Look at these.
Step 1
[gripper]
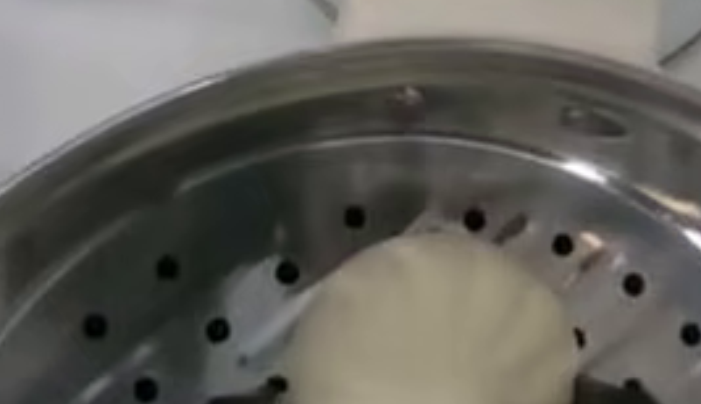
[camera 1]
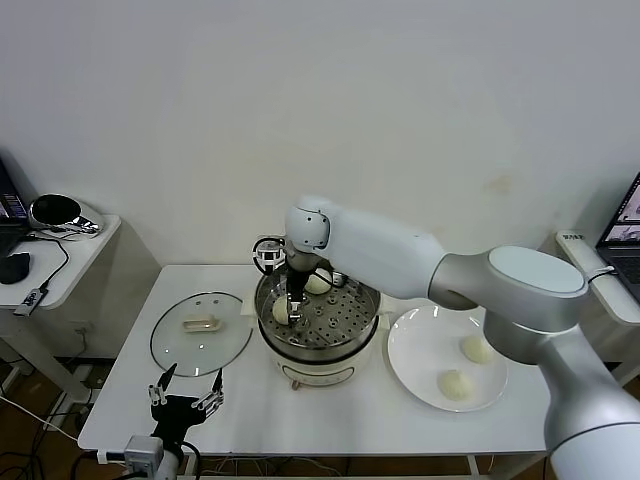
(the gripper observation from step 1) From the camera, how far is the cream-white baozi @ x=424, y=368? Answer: Roughly 9.2 inches.
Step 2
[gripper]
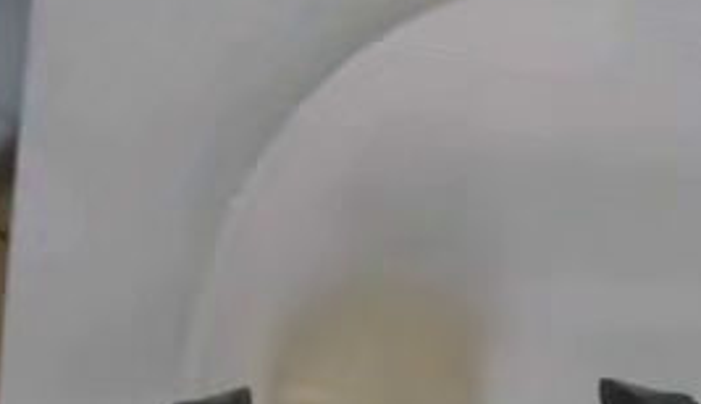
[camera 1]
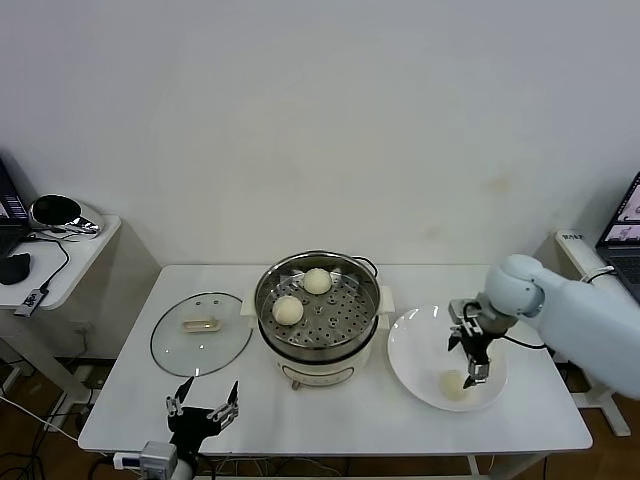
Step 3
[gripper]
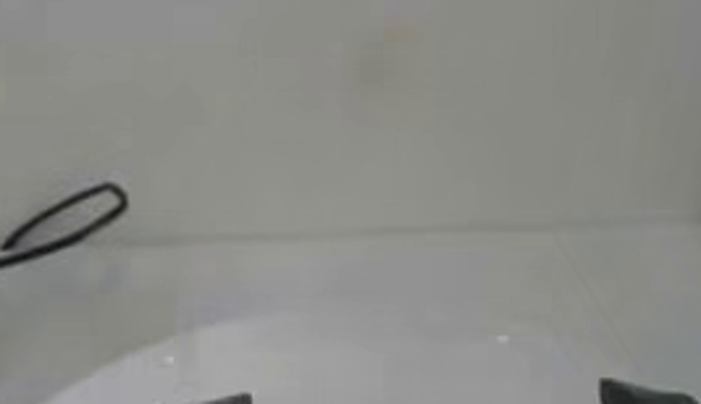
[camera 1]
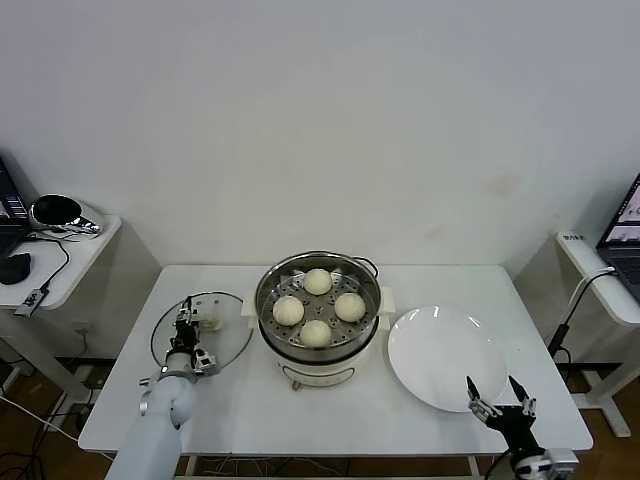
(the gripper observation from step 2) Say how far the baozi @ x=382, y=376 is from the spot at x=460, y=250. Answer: Roughly 2.2 inches.
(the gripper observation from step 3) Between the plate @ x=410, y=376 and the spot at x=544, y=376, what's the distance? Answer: Roughly 2.9 inches.
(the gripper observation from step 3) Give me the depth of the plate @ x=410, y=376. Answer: Roughly 18.7 inches.
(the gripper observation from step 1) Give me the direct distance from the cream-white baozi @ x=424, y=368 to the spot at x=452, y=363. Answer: Roughly 0.3 inches.
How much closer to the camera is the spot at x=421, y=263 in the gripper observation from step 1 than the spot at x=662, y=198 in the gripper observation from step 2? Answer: 3.6 inches.
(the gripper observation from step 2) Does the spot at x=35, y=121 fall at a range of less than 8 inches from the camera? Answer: No.
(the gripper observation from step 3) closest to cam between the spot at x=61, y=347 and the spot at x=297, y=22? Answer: The spot at x=61, y=347.
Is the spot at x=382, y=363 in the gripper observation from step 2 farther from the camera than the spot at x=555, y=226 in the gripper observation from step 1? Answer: Yes.
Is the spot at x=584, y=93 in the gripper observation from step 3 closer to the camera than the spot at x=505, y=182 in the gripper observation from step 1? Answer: No.
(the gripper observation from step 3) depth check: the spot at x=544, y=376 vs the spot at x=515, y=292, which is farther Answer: The spot at x=515, y=292.
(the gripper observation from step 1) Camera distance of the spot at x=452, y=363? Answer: Roughly 9.2 inches.
